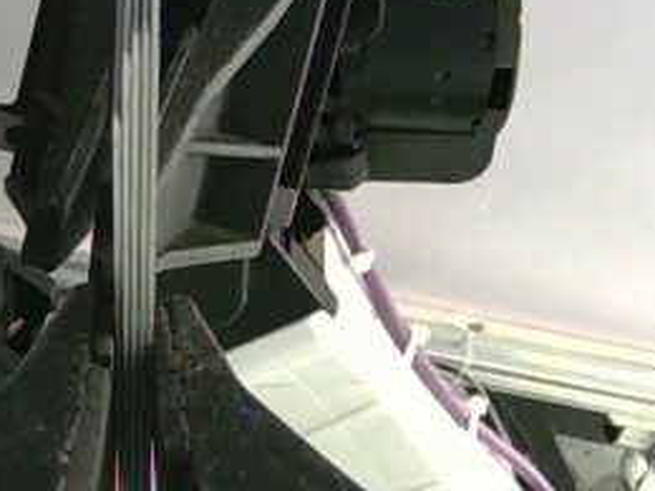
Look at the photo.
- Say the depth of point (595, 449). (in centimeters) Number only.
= 93.5
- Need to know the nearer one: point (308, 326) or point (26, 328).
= point (308, 326)
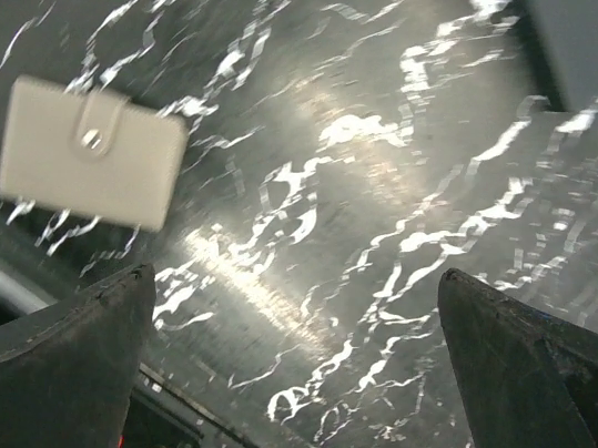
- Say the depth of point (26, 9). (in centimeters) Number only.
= 29.5
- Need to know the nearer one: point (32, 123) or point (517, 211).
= point (32, 123)
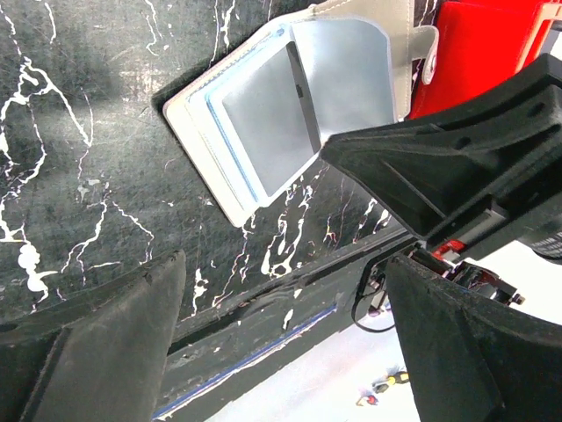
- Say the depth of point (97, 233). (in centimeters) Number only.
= 19.6
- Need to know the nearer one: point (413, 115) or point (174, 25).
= point (174, 25)
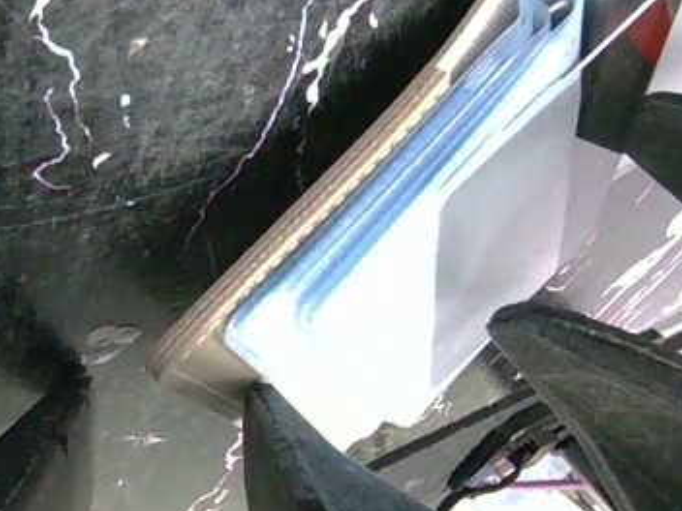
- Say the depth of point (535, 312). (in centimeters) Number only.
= 15.7
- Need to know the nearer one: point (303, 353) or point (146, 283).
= point (146, 283)
